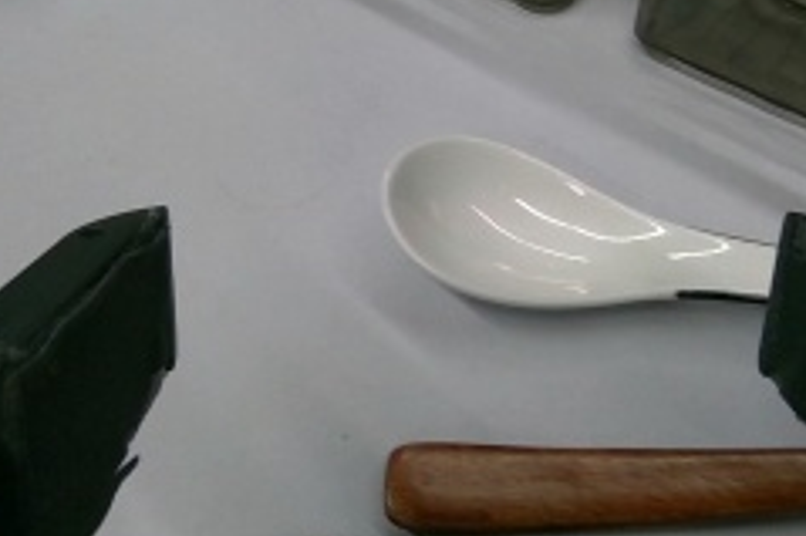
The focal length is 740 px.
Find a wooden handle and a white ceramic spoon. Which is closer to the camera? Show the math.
Wooden handle: at (615, 487), depth ≈ 13.3 cm
White ceramic spoon: at (524, 227), depth ≈ 16.9 cm
Compare the depths: 13.3 < 16.9
Closer to the camera: wooden handle
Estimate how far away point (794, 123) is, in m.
0.192
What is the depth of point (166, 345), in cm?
9.0
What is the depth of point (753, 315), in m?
0.157
